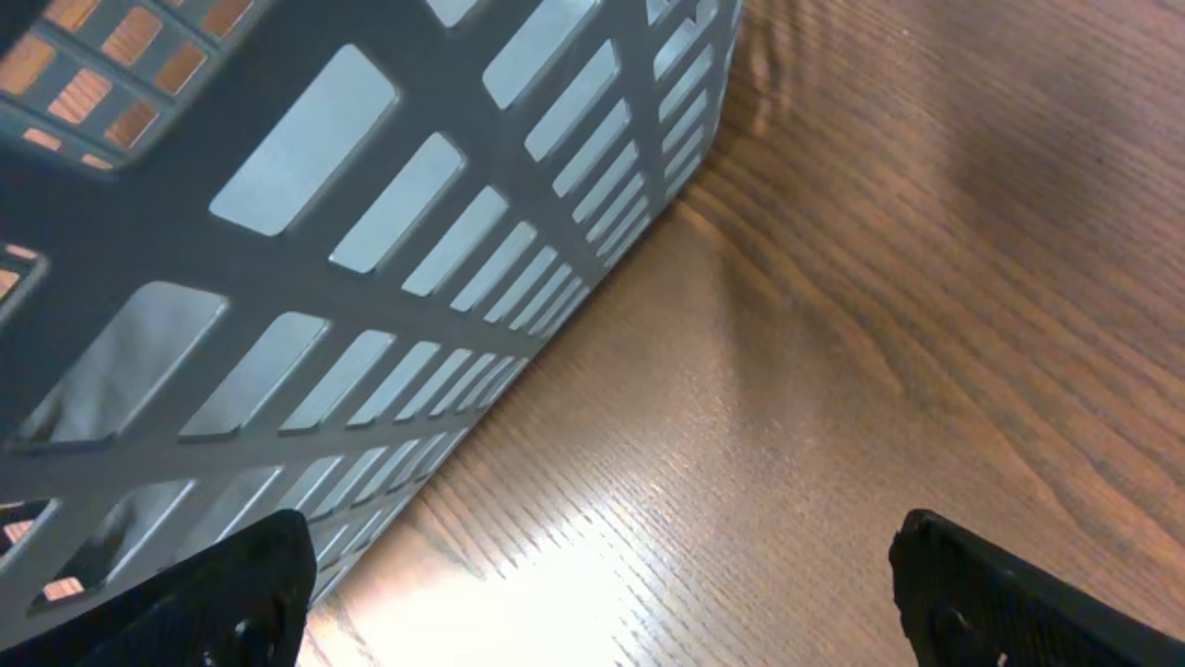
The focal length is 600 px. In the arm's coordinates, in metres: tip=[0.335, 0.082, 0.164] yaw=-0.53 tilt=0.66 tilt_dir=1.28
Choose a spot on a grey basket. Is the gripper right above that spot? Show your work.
Grey basket: pixel (373, 278)
Spot straight below the gripper: (664, 484)
Gap right in the image ≈ -0.036 m
Gap up in the image ≈ 0.044 m
Image right, in the arm's axes = (cos(yaw), sin(yaw)) = (cos(-0.53), sin(-0.53)) = (0.863, -0.506)
Image up, in the arm's axes = (-sin(yaw), cos(yaw)) = (0.506, 0.863)
Move = gap right × image right + gap up × image up = -0.036 × (0.863, -0.506) + 0.044 × (0.506, 0.863) = (-0.009, 0.056) m
New position = tip + move = (0.335, 0.082) + (-0.009, 0.056) = (0.326, 0.138) m
Length of the move = √((-0.009)² + 0.056²) = 0.057 m
Lined up (within 0.02 m)? 0.057 ≥ 0.02, so no
